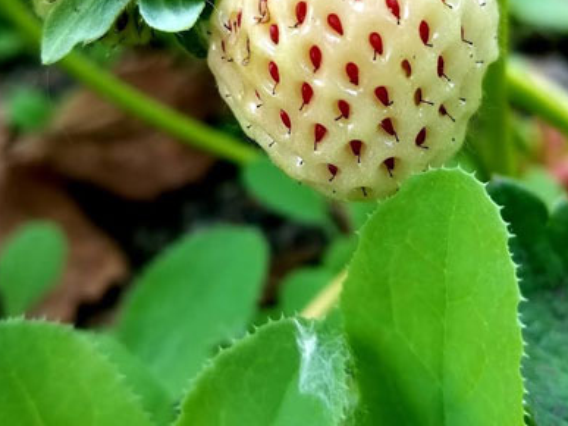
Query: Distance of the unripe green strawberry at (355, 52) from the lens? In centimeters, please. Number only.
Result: 12.8
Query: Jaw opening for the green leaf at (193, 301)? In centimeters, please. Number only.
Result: 1.3
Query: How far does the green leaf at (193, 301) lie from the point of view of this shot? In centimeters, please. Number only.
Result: 17.6
